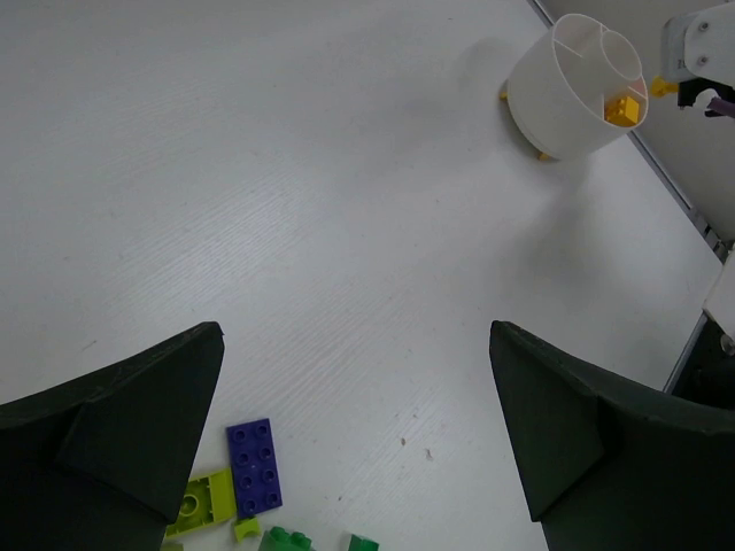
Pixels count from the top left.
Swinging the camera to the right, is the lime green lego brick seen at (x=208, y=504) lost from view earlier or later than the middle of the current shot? Earlier
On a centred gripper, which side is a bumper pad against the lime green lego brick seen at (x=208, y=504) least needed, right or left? Right
